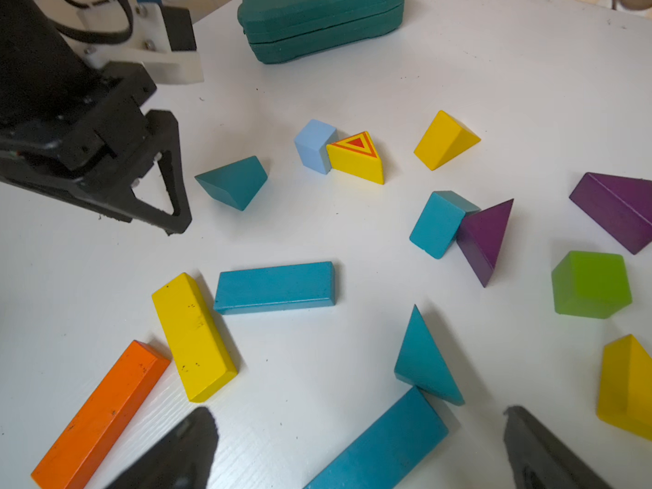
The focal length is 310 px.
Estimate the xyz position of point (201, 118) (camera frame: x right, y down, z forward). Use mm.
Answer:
(-142, -136, 377)

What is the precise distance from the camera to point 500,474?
0.535ft

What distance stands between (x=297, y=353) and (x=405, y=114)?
240mm

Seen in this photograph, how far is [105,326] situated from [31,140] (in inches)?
6.32

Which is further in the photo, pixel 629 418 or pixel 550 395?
pixel 550 395

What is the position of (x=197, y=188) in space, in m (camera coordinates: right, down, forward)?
(-0.126, -0.052, 0.323)

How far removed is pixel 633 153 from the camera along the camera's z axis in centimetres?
23.8

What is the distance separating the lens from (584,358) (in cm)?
17.9

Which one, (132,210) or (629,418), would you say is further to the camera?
(132,210)

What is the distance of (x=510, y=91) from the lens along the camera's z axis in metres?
0.30

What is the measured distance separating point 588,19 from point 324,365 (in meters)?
0.45

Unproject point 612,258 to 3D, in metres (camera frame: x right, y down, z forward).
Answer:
(0.177, 0.008, 0.175)

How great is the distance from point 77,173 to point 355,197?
187 millimetres

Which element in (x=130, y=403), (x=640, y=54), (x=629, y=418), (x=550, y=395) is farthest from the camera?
(x=640, y=54)

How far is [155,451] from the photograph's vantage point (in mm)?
79

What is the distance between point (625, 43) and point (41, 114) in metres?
0.49

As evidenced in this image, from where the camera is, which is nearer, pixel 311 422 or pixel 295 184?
pixel 311 422

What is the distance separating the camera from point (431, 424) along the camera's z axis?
172 millimetres

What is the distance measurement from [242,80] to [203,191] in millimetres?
163

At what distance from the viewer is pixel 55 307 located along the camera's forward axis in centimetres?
28.7

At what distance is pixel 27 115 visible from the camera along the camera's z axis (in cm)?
16.0

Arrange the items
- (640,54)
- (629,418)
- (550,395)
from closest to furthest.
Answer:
1. (629,418)
2. (550,395)
3. (640,54)

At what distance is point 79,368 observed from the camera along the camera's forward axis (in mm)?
253
